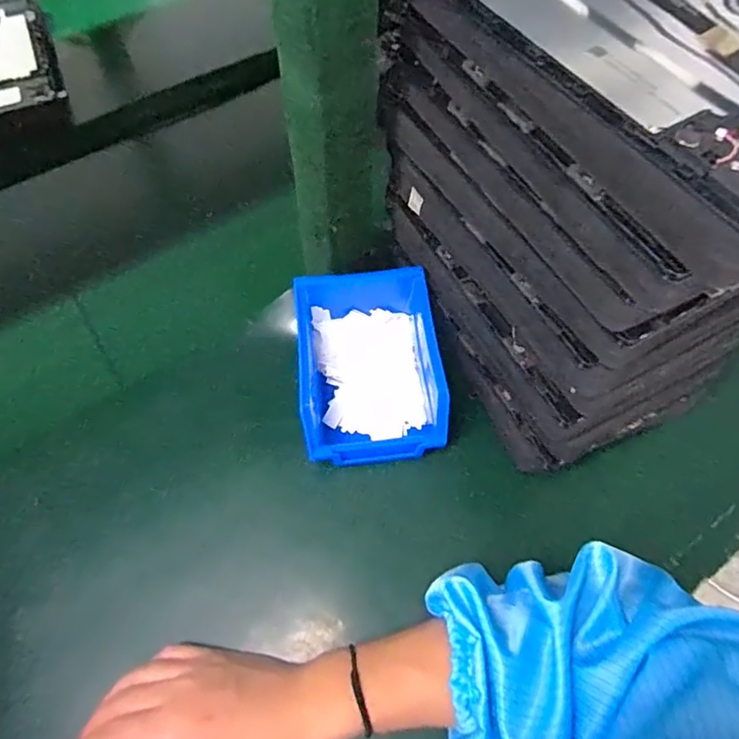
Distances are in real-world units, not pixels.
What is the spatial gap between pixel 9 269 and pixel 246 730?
54.1cm

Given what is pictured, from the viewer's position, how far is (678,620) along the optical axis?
11.31 inches

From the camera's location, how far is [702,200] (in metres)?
0.207

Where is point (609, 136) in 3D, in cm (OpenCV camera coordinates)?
(10.2, -9.9, 22.9)

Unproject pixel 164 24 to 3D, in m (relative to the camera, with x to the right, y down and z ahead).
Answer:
(-0.322, -0.542, 0.846)

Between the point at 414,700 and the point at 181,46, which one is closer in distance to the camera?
the point at 414,700

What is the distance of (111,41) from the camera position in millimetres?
805

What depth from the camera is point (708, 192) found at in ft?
0.672

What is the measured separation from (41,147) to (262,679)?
0.637 meters

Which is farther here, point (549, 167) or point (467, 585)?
point (467, 585)

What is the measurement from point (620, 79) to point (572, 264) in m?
0.083

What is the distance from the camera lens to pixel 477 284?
0.373 m

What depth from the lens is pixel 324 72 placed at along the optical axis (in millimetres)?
293

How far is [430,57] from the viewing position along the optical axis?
0.312m

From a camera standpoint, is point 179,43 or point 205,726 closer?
point 205,726

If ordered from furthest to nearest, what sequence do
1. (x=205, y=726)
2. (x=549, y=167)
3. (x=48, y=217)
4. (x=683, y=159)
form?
(x=48, y=217)
(x=205, y=726)
(x=549, y=167)
(x=683, y=159)

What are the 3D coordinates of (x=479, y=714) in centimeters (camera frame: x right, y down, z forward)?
(6.1, 19.2, 30.1)

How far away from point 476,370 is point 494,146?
0.182m

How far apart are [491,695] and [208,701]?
163 millimetres

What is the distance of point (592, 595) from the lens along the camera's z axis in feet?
1.050

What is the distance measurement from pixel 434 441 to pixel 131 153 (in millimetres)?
517

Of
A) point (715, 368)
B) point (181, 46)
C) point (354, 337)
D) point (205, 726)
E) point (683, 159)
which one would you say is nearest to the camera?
point (683, 159)

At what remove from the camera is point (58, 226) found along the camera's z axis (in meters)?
0.630
